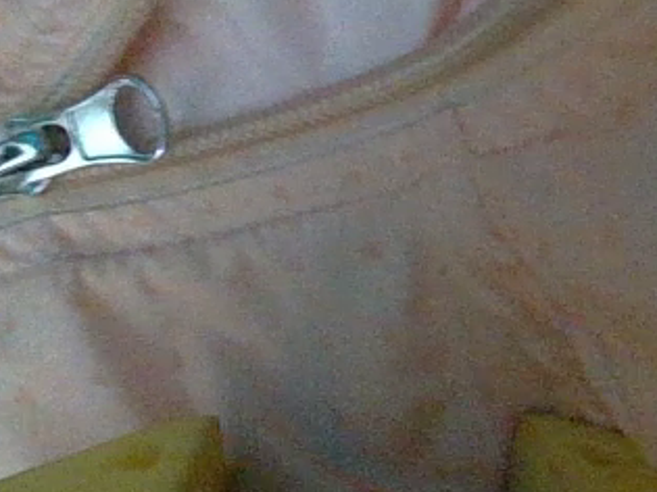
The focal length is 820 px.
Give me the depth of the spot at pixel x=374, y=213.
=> The spot at pixel x=374, y=213 sits about 8.7 centimetres away.
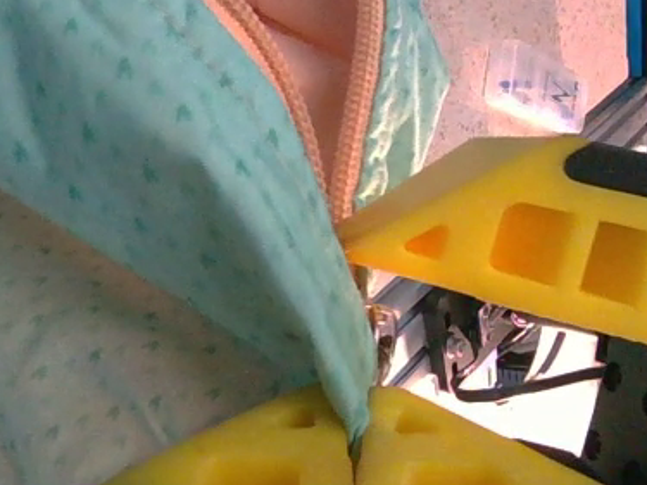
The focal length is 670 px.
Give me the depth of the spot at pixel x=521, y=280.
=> The spot at pixel x=521, y=280 sits about 9.5 centimetres away.
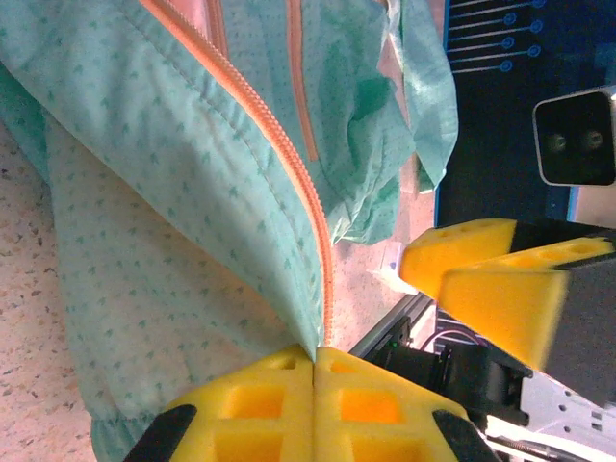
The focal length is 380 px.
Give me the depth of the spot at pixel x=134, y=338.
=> The spot at pixel x=134, y=338 sits about 11.8 centimetres away.
